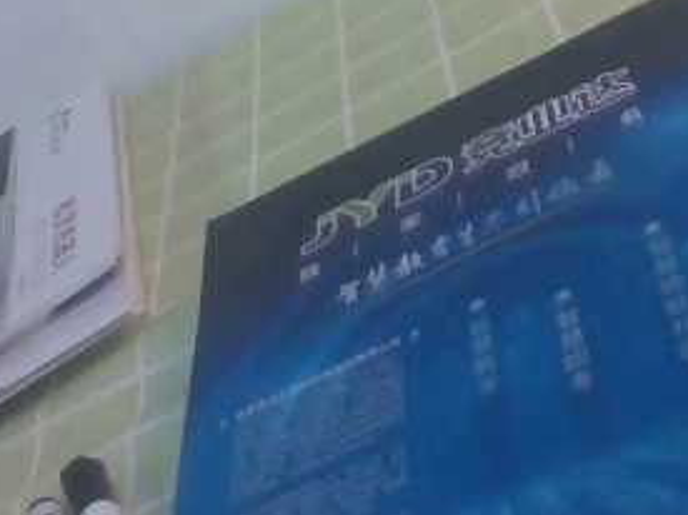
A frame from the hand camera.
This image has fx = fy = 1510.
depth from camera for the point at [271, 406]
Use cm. 43.9 cm
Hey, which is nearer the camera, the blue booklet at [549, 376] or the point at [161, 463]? The blue booklet at [549, 376]
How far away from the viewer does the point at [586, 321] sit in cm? 38.9 cm
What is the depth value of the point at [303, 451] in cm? 41.4 cm
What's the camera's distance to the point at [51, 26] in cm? 77.0 cm
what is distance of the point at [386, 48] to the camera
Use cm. 65.8 cm
